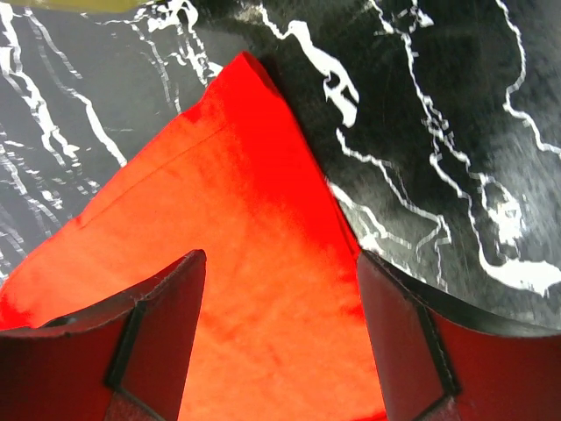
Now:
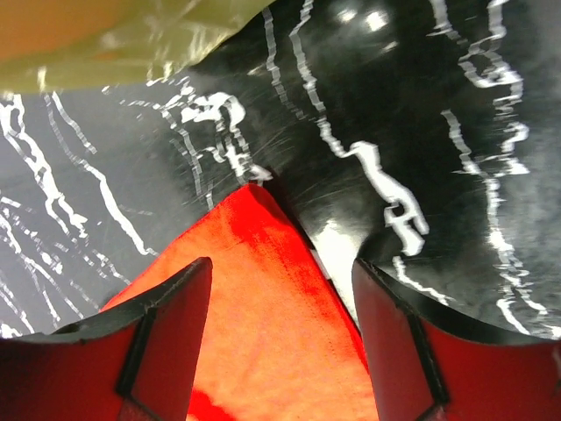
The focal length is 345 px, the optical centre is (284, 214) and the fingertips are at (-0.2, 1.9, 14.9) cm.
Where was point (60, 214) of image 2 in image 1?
[56, 147]
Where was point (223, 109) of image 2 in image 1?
[181, 12]
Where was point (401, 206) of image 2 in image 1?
[334, 78]
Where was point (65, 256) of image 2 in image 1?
[63, 190]
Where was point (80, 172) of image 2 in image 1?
[69, 100]
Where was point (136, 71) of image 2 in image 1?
out of view
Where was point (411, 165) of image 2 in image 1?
[337, 35]
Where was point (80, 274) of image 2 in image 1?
[77, 206]
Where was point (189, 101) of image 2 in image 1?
[153, 10]
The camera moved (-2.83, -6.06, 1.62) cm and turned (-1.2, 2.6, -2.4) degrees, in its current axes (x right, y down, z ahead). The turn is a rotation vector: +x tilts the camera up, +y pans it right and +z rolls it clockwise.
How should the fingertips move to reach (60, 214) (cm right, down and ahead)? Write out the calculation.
In image 1: (56, 147)
Lens distortion: small
Corrected for the turn = (56, 147) rotated by (1.2, -2.6, 2.4) degrees = (35, 127)
Shift in y = 127 - 214 = -87 px
Pixels from centre = 127 - 214 = -87 px
Depth = (focal length × move down - pixels from centre × move ahead) / shift = (345 × (-6.06) - (-87) × 1.62) / (-87) = (-2090.7 - (-140.94)) / (-87) = -1949.76 / (-87) = 22.4 cm
Right of the camera ≈ -14.7 cm
Down from the camera ≈ 0.0 cm
Offset = (right, down, depth) - fingertips = (-14.7, 0.0, 22.4) - (-0.2, 1.9, 14.9) = (-14.5, -1.9, 7.5) cm
If I closed now, would that point be between the fingertips? no
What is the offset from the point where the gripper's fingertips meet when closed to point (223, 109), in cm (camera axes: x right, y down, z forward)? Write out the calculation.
In image 1: (181, 12)
Lens distortion: small
Corrected for the turn = (181, 12) rotated by (1.2, -2.6, 2.4) degrees = (171, -5)
Shift in y = -5 - 109 = -114 px
Pixels from centre = -5 - 214 = -219 px
Depth = (focal length × move down - pixels from centre × move ahead) / shift = (345 × (-6.06) - (-219) × 1.62) / (-114) = (-2090.7 - (-354.78)) / (-114) = -1735.92 / (-114) = 15.2 cm
Right of the camera = (x - centre x) × depth / focal length = (223 - 284) × 15.2 / 345 = -2.7 cm
Down from the camera = (y - centre y) × depth / focal length = (109 - 214) × 15.2 / 345 = -4.6 cm
Offset = (right, down, depth) - fingertips = (-2.7, -4.6, 15.2) - (-0.2, 1.9, 14.9) = (-2.5, -6.5, 0.3) cm
If I closed now, would that point be between the fingertips? no
